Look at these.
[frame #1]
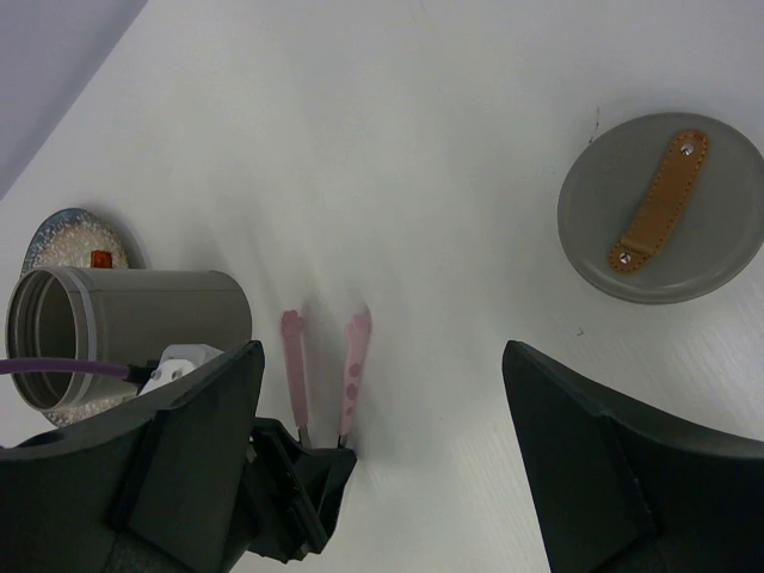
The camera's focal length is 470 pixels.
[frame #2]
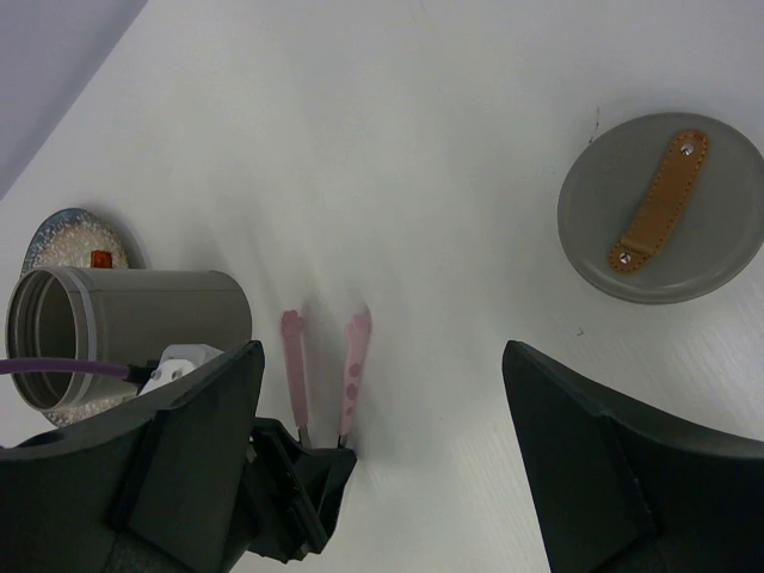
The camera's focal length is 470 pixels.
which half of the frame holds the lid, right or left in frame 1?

right

